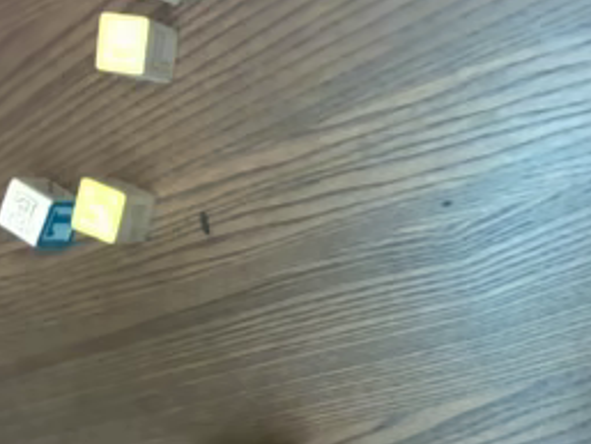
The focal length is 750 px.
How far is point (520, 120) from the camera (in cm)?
37.3
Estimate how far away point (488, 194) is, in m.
0.383
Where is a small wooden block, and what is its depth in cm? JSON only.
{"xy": [134, 40], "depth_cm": 39.2}
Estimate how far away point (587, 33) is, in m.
0.359
